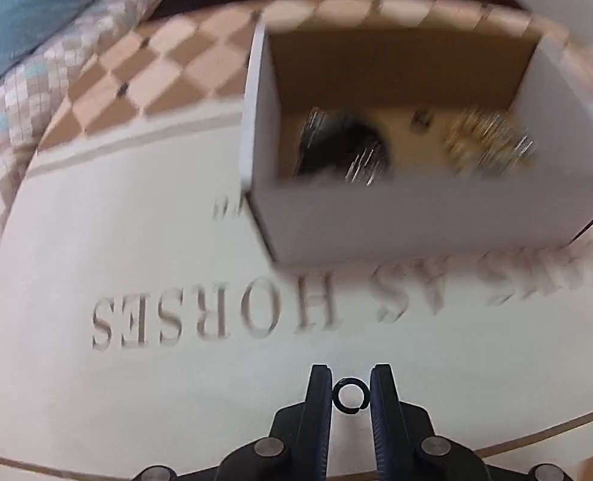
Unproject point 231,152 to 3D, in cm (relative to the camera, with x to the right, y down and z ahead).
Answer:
(-4.3, -5.8, 23.6)

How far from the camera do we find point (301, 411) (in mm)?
89

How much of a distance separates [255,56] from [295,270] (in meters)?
0.113

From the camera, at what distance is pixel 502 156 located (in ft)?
0.686

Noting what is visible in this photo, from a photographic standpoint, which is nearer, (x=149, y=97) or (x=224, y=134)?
(x=224, y=134)

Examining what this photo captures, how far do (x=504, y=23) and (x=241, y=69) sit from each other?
0.277 m

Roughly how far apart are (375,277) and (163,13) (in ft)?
5.312

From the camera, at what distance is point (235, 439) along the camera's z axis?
15.4cm

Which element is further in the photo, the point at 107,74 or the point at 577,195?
the point at 107,74

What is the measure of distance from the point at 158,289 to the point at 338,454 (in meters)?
0.128

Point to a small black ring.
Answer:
[350, 395]

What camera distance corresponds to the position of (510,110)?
0.229m

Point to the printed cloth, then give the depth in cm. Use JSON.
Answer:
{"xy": [201, 400], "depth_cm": 16.4}

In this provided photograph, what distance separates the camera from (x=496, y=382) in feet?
0.495

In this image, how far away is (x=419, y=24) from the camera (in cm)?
18.2

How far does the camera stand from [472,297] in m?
0.173

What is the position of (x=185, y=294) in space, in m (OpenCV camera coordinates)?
(-0.060, 0.028, 0.192)

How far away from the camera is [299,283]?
18.8 cm

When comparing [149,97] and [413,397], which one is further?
[149,97]
